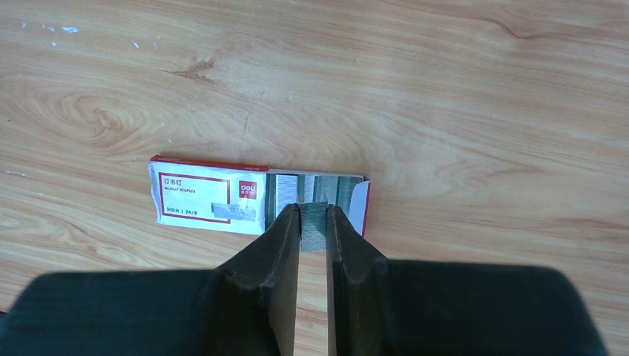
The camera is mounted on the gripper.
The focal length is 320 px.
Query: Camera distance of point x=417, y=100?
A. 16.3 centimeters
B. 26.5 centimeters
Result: A
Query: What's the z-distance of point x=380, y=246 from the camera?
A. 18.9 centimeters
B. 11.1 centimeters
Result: A
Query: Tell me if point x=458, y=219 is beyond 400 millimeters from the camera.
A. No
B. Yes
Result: A
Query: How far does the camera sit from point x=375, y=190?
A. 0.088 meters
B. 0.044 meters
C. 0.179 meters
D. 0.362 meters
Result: C
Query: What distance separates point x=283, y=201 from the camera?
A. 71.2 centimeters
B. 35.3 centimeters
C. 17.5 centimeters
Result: C
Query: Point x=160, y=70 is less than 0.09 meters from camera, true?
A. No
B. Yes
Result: A
